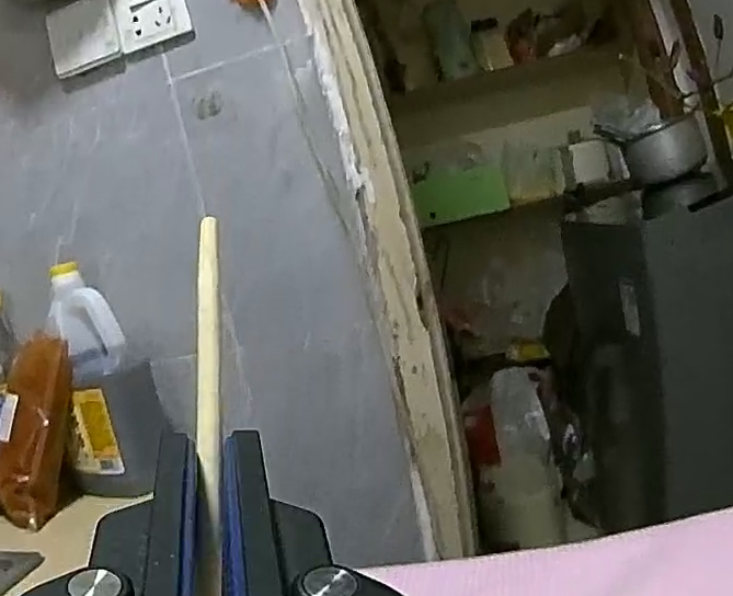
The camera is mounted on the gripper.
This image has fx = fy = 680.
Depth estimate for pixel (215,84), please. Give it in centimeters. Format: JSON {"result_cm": 67.0}
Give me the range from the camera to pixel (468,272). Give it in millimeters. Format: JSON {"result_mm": 1927}
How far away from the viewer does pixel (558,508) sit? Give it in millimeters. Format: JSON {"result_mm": 1642}
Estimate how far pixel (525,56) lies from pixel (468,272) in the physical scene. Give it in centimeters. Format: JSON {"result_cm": 65.1}
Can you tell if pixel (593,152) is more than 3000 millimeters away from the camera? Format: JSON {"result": false}
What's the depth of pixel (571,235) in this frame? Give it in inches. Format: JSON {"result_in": 55.0}
